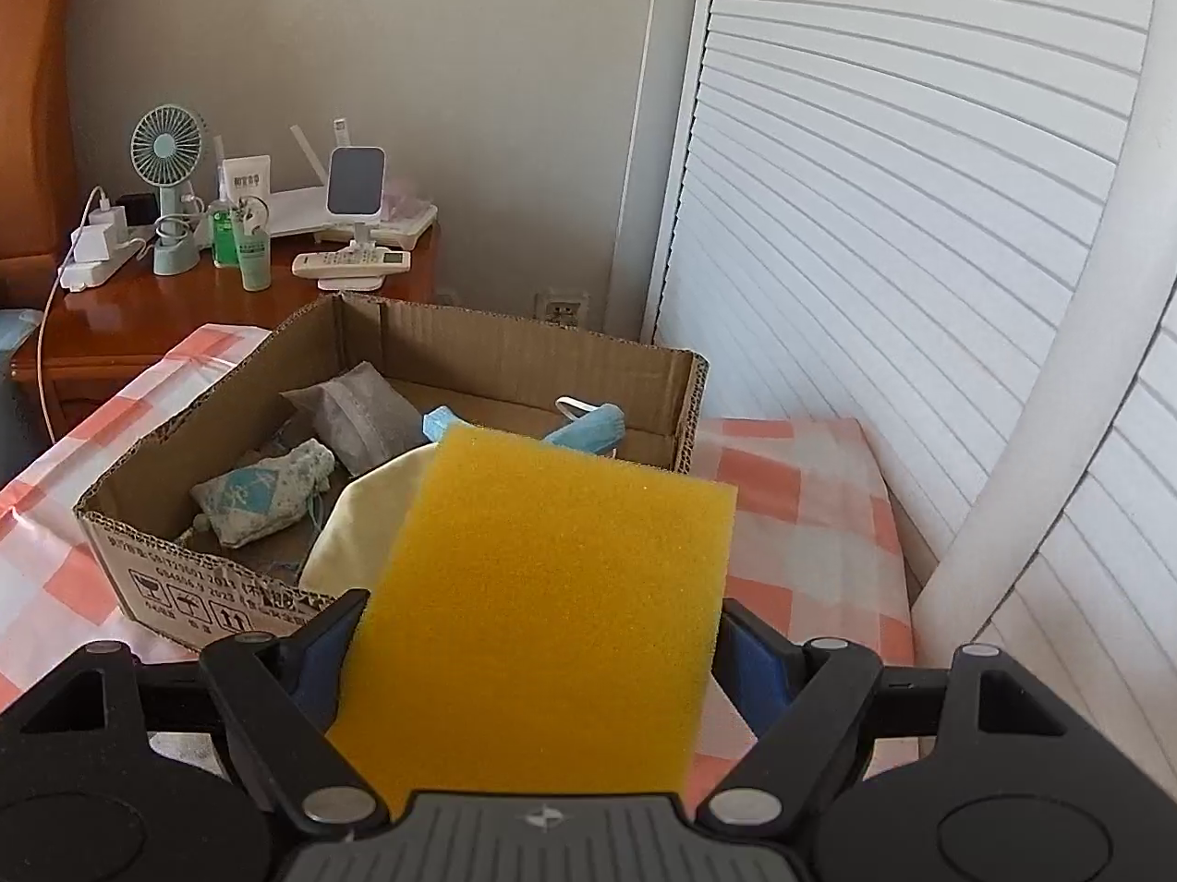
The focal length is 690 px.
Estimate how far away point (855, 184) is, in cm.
48.8
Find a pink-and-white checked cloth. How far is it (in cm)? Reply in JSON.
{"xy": [816, 557], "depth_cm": 38.0}
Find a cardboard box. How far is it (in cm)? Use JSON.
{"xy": [498, 369], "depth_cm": 45.0}
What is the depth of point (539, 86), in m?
0.876
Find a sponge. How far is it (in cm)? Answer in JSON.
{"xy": [533, 645], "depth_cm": 11.1}
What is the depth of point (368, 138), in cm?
89.2
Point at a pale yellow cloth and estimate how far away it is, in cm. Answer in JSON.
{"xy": [348, 557], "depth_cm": 30.4}
